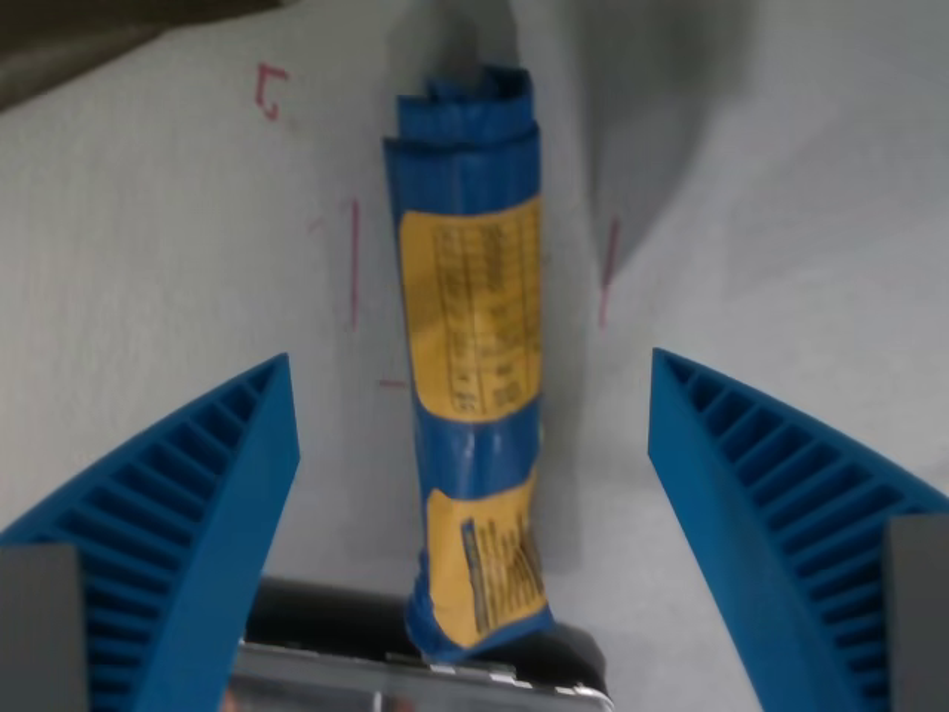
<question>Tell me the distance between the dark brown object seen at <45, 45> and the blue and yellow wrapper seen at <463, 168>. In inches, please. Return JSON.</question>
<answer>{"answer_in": 4.0}</answer>
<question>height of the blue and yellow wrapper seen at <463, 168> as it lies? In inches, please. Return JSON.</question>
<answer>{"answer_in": 1.5}</answer>
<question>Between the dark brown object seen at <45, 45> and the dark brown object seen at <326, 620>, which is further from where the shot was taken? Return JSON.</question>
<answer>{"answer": "dark brown object seen at <326, 620>"}</answer>
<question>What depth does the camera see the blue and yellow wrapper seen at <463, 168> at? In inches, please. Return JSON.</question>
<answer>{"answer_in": 7.2}</answer>
